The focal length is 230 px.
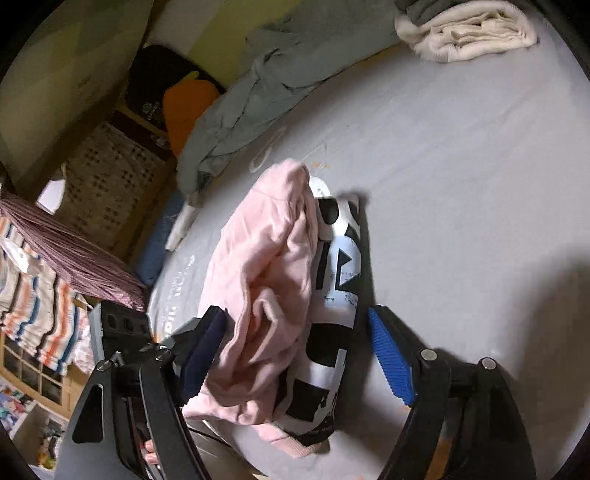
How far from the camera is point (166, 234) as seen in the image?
799 mm

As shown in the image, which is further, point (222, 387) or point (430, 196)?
point (430, 196)

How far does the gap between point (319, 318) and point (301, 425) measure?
0.190 ft

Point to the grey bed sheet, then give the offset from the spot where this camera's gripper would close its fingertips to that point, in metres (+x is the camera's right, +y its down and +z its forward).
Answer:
(462, 165), offset (0.101, -0.087, -0.025)

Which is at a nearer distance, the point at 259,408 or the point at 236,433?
the point at 259,408

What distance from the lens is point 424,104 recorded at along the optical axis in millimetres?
145

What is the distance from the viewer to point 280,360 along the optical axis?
10.2 cm

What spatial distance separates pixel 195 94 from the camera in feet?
2.808

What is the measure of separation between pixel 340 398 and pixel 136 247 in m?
1.214

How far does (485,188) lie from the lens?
0.287ft

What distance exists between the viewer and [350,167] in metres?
0.186

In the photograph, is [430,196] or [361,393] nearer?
[361,393]

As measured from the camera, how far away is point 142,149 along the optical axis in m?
1.085

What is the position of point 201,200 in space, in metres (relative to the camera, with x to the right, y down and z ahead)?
(-0.319, -0.167, 0.712)

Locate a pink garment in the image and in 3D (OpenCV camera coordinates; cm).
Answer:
[265, 280], at (-1.6, 1.6, 11.9)

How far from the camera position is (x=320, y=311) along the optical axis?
0.376 ft

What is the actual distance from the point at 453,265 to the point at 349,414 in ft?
0.299

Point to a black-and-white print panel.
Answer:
(337, 294)

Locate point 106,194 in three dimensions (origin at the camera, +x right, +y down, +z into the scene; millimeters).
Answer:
(-1036, -303, 899)

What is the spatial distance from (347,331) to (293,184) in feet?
0.294
